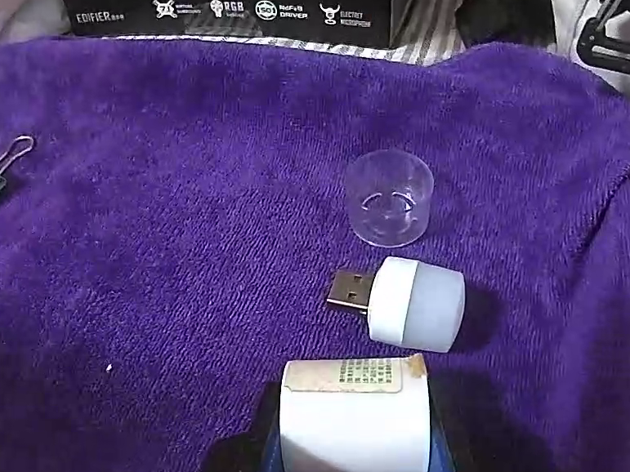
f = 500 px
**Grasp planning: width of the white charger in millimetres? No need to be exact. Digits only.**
22

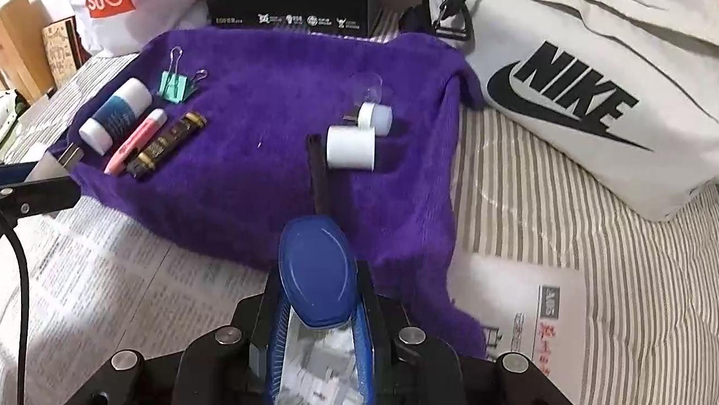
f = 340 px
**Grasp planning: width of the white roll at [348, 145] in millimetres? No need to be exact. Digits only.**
31

